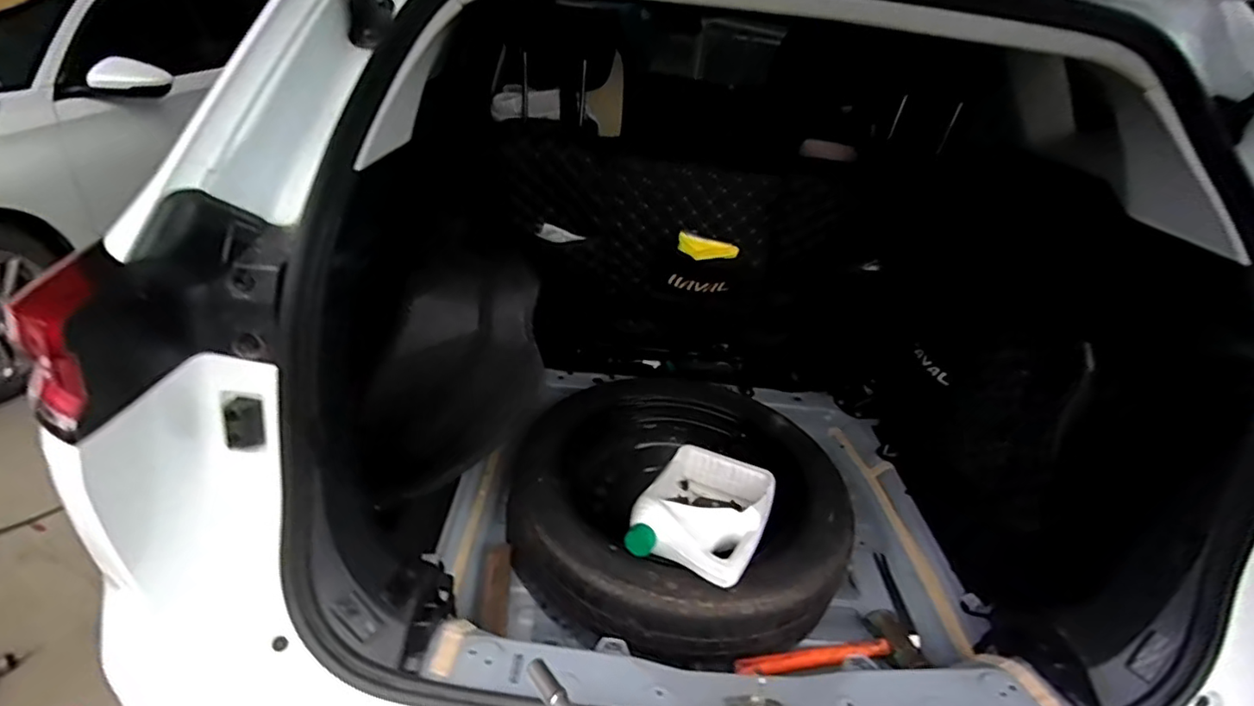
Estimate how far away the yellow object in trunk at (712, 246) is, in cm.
122.0
